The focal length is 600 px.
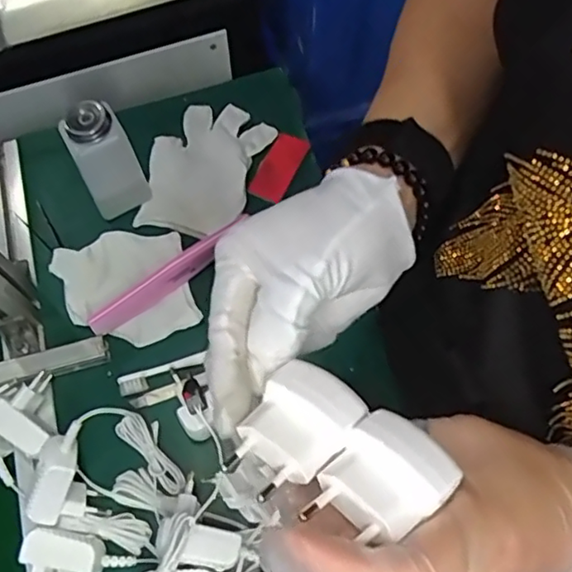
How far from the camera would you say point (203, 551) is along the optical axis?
0.42 m

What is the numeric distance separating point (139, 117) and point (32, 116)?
0.20 metres

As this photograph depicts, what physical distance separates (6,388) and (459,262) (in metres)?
0.38

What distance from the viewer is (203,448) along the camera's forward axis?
49.6cm

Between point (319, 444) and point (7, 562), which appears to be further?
point (7, 562)

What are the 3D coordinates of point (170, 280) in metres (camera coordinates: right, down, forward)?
(-0.105, -0.005, 0.532)

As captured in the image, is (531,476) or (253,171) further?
(253,171)

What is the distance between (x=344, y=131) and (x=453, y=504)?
71.0cm

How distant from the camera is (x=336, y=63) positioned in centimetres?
76.4

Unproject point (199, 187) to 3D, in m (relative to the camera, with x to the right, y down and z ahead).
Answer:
(-0.089, -0.101, 0.599)

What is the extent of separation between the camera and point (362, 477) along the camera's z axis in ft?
0.72

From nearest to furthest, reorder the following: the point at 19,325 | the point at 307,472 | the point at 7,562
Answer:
the point at 307,472, the point at 19,325, the point at 7,562

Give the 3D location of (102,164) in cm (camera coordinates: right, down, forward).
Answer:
(-16.3, -10.7, 50.8)

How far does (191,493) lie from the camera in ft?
1.45

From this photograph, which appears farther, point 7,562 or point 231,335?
point 7,562

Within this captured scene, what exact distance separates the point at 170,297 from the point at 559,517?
381 mm

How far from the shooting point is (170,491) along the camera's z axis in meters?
0.47

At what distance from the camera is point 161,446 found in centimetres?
49.1

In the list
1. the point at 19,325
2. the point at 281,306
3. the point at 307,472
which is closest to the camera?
the point at 307,472

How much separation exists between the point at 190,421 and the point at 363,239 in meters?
0.26

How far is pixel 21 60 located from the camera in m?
0.62

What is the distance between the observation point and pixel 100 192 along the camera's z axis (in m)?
0.54

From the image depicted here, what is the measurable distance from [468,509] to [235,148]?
18.25 inches
